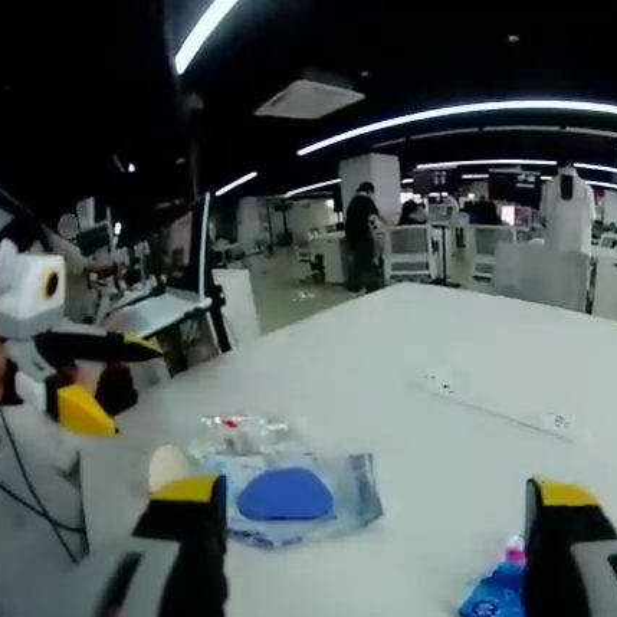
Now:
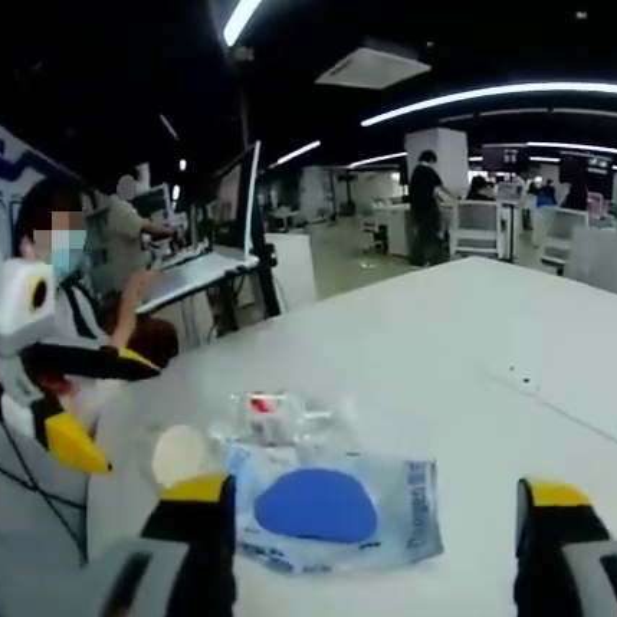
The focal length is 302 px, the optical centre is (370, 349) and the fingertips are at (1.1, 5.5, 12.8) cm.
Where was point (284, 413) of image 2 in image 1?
[250, 427]
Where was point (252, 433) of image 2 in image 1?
[226, 447]
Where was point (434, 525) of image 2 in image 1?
[375, 497]
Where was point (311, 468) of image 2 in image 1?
[277, 468]
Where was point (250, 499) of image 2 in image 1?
[233, 496]
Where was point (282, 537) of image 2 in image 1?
[262, 521]
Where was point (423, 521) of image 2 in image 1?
[367, 495]
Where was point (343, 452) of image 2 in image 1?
[301, 453]
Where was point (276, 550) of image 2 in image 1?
[259, 531]
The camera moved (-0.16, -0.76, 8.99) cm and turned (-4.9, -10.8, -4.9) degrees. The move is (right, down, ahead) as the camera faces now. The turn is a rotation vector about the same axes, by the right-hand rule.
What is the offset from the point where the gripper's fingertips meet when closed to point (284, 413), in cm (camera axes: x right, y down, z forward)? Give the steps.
Match in image 1: (250, 427)
Lens distortion: too large to triangulate
Estimated depth ≈ 29.8 cm
Right of the camera ≈ -9.0 cm
Down from the camera ≈ 6.6 cm
Offset = (right, down, depth) − fingertips = (-9.0, 6.6, 29.8) − (1.1, 5.5, 12.8) = (-10.1, 1.1, 17.0) cm
Would closing now pinch that exact spot? no
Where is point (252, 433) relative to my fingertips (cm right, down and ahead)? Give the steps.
Match in image 1: (226, 447)
Lens distortion: too large to triangulate
Estimated depth ≈ 29.8 cm
Right of the camera ≈ -12.7 cm
Down from the camera ≈ 9.1 cm
Offset = (right, down, depth) − fingertips = (-12.7, 9.1, 29.8) − (1.1, 5.5, 12.8) = (-13.8, 3.6, 17.0) cm
Would closing now pinch that exact spot? no
